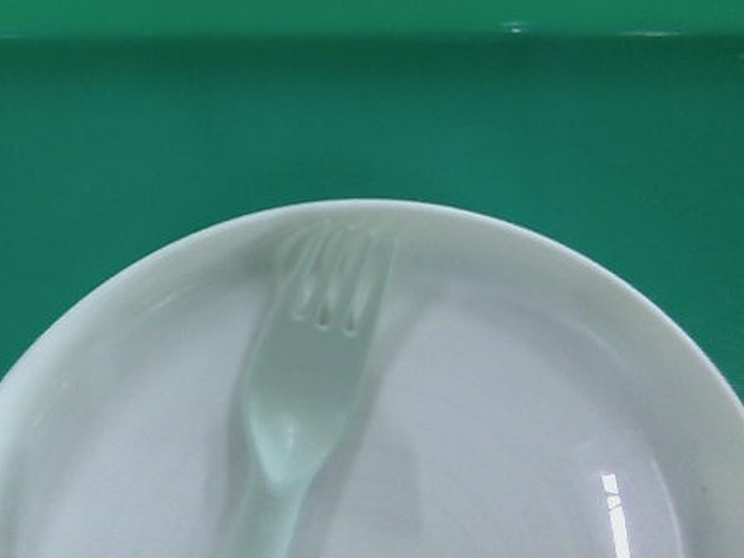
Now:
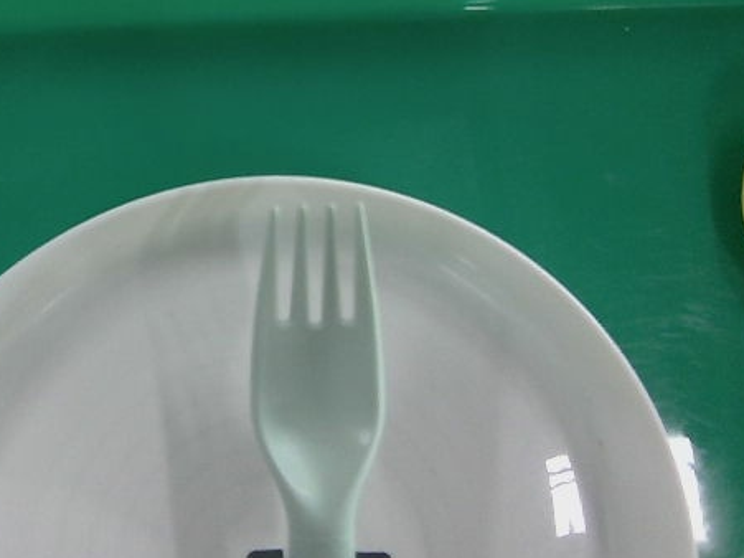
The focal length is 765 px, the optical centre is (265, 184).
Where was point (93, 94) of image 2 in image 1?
[189, 104]
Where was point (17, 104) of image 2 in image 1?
[110, 111]
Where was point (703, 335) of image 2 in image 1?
out of view
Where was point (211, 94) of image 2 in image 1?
[311, 109]
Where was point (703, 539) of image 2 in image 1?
out of view
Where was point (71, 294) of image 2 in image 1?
[163, 312]
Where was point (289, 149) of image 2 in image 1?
[389, 169]
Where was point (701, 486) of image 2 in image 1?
out of view
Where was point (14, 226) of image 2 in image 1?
[101, 238]
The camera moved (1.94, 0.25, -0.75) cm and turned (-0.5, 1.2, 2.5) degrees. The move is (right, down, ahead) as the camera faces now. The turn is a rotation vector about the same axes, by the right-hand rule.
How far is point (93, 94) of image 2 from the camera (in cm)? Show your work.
Same point in image 1: (189, 104)
Lens distortion: small
Without the rotation = (189, 104) rotated by (0.5, -1.2, -2.5) degrees = (169, 101)
Parallax in x = 169 - 93 = 76 px
Pixels from centre = 169 - 265 = -96 px
Depth = (focal length * move right - pixels from centre * move ahead) / parallax = (765 * 1.94 - (-96) * (-0.75)) / 76 = (1484.1 - 72) / 76 = 1412.1 / 76 = 18.6 cm
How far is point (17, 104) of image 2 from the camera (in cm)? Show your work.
Same point in image 1: (110, 111)
Lens distortion: small
Without the rotation = (110, 111) rotated by (0.5, -1.2, -2.5) degrees = (90, 111)
Parallax in x = 90 - 17 = 73 px
Pixels from centre = 90 - 265 = -175 px
Depth = (focal length * move right - pixels from centre * move ahead) / parallax = (765 * 1.94 - (-175) * (-0.75)) / 73 = (1484.1 - 131.25) / 73 = 1352.85 / 73 = 18.5 cm
